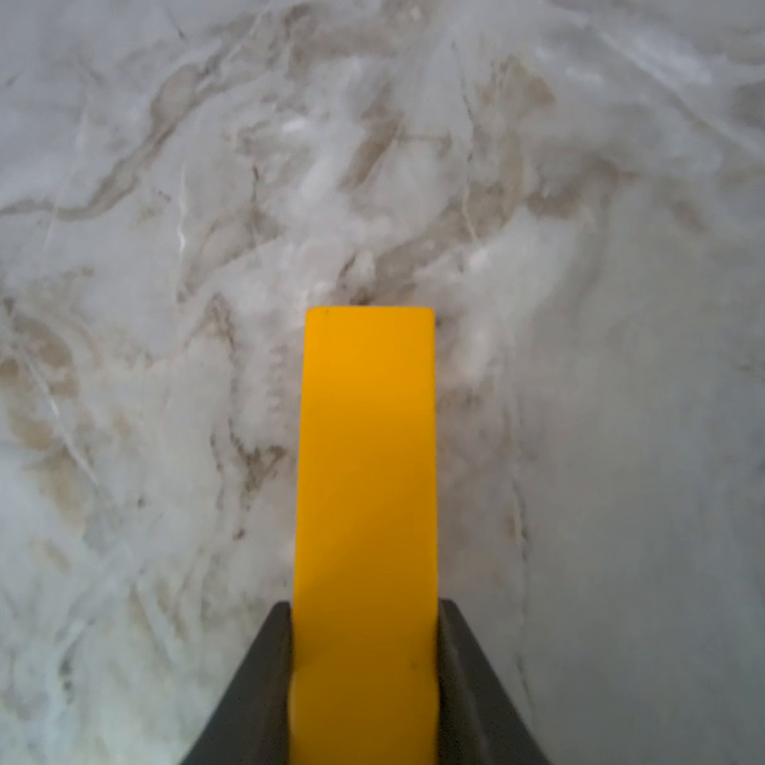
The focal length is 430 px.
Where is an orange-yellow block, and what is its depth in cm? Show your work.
Location: (363, 692)
Endpoints: (296, 536), (436, 536)
Apparent span = 436 - 296 = 140 px
Real span ≈ 2.8 cm
Depth = focal length × real span / apparent span = 430 × 2.8 / 140 = 8.6 cm
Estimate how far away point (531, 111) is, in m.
0.121
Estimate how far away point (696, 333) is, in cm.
10.9
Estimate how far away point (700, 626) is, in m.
0.097
